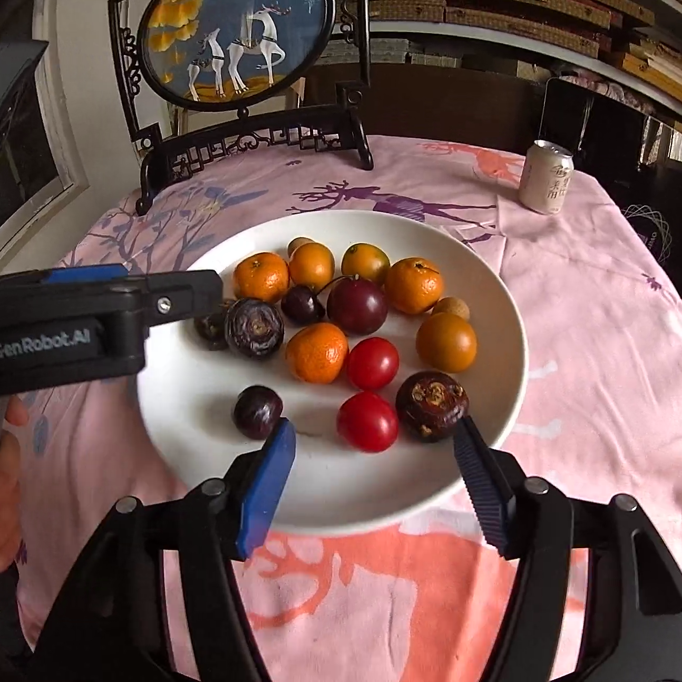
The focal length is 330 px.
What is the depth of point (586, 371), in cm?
20.5
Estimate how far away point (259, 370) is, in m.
0.205
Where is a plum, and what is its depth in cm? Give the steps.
Pixel: (356, 304)
Edges: (333, 289), (384, 323)
Apparent size = sqrt((384 - 333)**2 + (323 - 289)**2) = 61 px
Actual size ~ 3.9 cm
Distance from the camera = focal length * actual size / apparent size = 330 * 3.9 / 61 = 21.1 cm
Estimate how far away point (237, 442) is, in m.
0.172
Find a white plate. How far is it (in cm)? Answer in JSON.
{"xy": [339, 498], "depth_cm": 14.9}
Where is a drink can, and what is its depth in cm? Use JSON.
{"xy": [546, 177], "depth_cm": 32.4}
